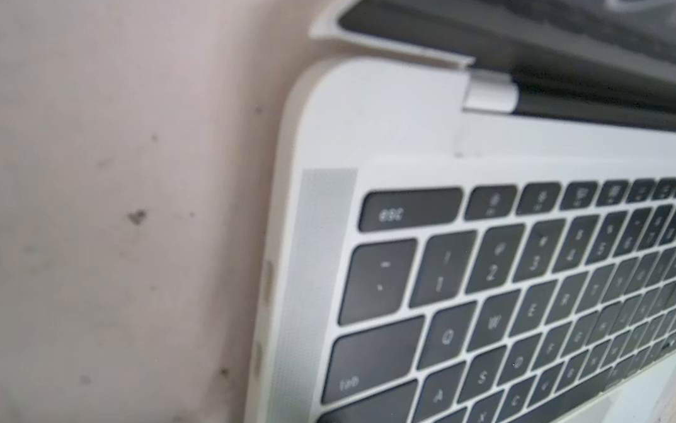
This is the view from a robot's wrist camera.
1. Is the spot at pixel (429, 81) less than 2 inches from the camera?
No
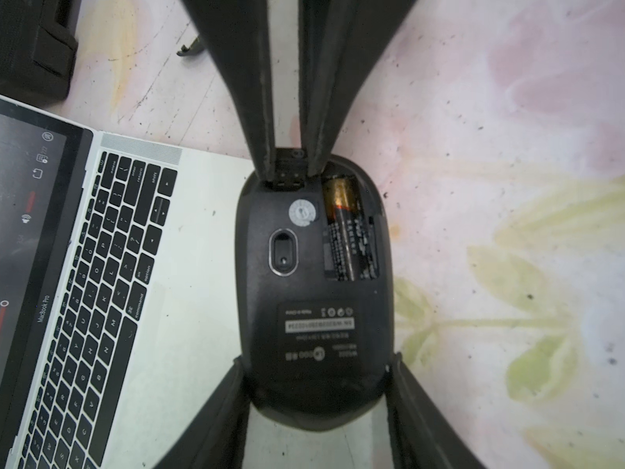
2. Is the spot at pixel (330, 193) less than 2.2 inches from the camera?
No
